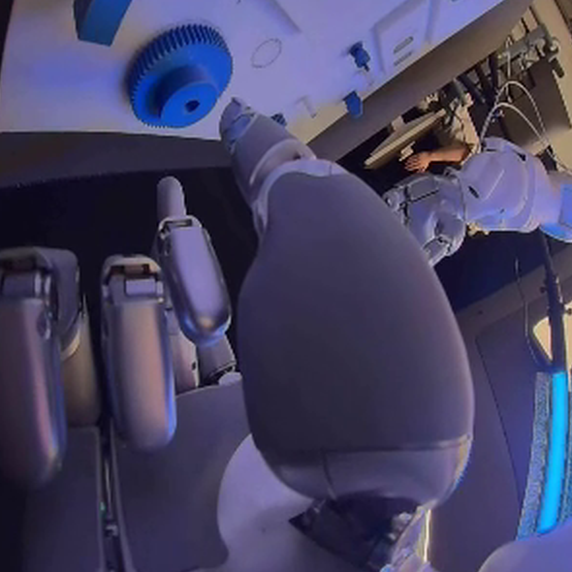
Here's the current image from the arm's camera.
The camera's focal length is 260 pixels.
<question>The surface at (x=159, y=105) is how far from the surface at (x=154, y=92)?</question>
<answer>Roughly 0.7 cm in a straight line.</answer>
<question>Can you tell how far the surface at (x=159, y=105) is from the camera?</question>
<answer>11.0 cm.</answer>
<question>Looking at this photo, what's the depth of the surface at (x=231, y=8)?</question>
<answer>It's about 9.5 cm away.</answer>
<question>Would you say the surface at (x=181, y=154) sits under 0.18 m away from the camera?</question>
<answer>No</answer>
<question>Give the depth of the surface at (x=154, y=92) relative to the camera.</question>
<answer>It's 10.5 cm away.</answer>
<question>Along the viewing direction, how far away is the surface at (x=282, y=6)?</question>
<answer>The surface at (x=282, y=6) sits about 9.8 cm away.</answer>
